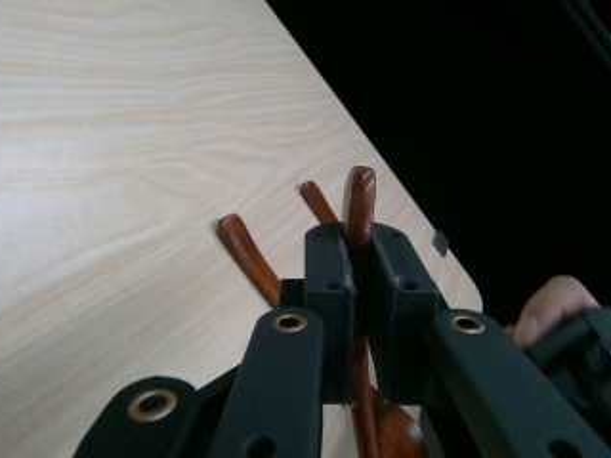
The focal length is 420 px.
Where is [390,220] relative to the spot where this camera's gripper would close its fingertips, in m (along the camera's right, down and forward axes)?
(0.069, -0.016, 0.283)

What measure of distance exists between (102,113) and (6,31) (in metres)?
0.049

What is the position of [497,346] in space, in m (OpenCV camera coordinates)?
(0.030, 0.018, 0.063)

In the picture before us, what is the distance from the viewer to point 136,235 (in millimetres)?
175

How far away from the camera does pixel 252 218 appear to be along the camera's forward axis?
240mm

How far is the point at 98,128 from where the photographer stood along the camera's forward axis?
0.192 meters

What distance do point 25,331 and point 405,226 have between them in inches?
13.73

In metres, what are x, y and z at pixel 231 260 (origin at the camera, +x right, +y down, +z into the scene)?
(-0.036, 0.016, 0.208)

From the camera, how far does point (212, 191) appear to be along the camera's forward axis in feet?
0.744

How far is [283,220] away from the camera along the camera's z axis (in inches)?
10.33

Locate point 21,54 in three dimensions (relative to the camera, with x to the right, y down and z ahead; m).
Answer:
(-0.124, -0.077, 0.184)

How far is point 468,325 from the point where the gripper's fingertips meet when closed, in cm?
4.6

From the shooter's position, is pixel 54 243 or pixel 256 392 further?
pixel 54 243

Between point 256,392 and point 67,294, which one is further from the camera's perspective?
point 67,294

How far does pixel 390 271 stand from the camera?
83mm

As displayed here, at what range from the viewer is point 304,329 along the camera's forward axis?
0.069 metres

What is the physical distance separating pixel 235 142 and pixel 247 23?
19.4 centimetres

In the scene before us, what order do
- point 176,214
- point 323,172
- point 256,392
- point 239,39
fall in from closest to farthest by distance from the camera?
point 256,392
point 176,214
point 323,172
point 239,39

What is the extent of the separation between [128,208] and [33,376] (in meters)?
0.078

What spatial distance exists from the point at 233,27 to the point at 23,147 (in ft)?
0.870

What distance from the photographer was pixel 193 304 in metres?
0.177

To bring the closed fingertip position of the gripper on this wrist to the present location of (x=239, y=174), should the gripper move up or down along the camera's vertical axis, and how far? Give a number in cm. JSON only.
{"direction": "up", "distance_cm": 4.1}

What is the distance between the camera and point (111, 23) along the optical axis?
24.3 cm

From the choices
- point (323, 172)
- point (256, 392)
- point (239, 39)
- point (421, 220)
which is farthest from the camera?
point (421, 220)

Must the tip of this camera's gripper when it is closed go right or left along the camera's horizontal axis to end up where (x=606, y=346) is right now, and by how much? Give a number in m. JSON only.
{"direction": "right", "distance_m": 0.118}

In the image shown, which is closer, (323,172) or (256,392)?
(256,392)

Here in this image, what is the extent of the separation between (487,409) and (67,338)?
0.426 feet
